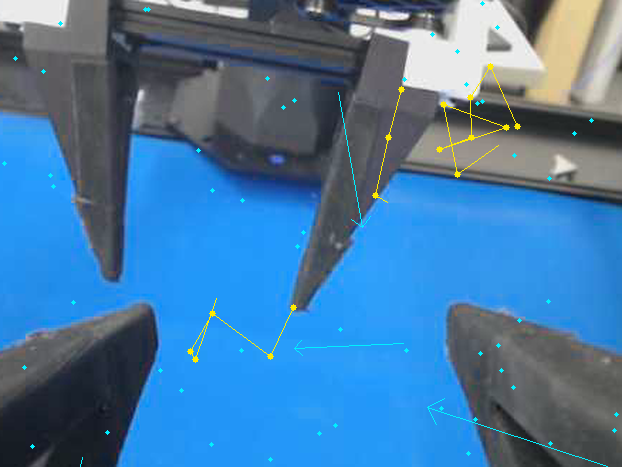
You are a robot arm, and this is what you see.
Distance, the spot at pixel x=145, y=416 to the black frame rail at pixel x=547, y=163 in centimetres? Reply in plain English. As the crow flies, the spot at pixel x=145, y=416 to the black frame rail at pixel x=547, y=163 is 50.8 cm.
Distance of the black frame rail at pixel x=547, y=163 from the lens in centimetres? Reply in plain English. The black frame rail at pixel x=547, y=163 lies at roughly 88.6 cm from the camera.
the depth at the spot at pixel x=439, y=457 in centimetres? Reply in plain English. From the viewpoint of this photo, the spot at pixel x=439, y=457 is 54.8 cm away.
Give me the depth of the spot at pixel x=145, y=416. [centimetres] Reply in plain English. The camera sees the spot at pixel x=145, y=416 at a depth of 53.2 cm.
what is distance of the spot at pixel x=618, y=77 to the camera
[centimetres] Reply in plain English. The distance from the camera to the spot at pixel x=618, y=77 is 272.6 cm.
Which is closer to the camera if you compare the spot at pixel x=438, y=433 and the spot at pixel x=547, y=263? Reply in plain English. In this photo, of the spot at pixel x=438, y=433 and the spot at pixel x=547, y=263, the one closer to the camera is the spot at pixel x=438, y=433.
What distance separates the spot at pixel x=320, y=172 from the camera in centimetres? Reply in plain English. Looking through the camera, the spot at pixel x=320, y=172 is about 76.9 cm away.
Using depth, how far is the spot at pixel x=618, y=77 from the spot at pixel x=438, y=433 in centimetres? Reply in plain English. Measured in 3D, the distance from the spot at pixel x=618, y=77 to the spot at pixel x=438, y=433 is 238.4 cm.
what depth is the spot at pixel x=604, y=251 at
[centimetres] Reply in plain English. The distance between the camera and the spot at pixel x=604, y=251 comes out to 76.5 cm.
